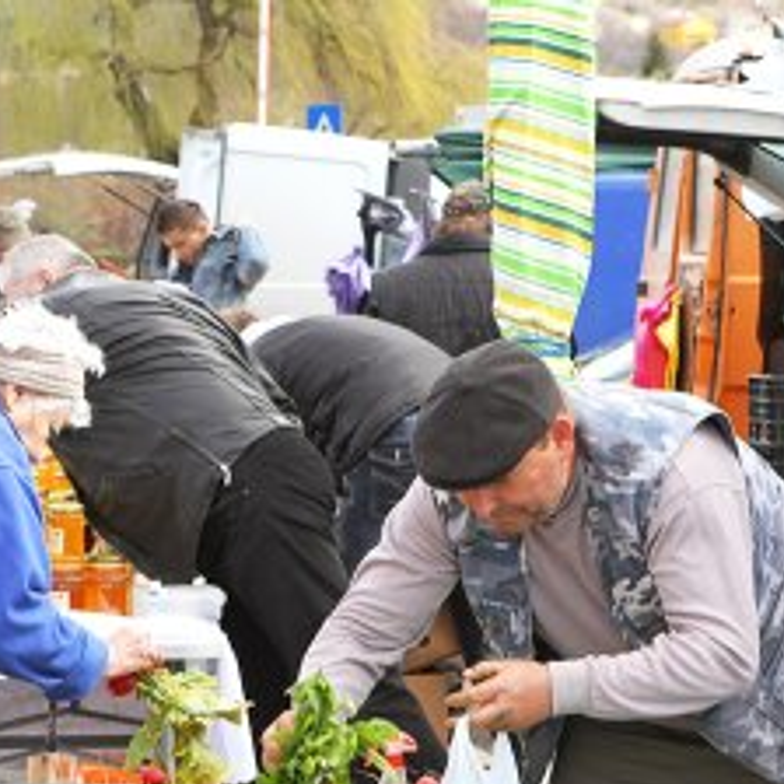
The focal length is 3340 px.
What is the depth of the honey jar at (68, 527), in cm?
938.3
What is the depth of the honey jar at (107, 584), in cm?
909.4
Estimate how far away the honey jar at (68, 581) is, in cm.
909.4
